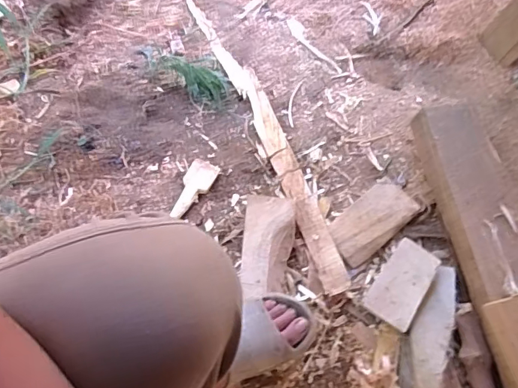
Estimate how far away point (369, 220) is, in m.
0.873
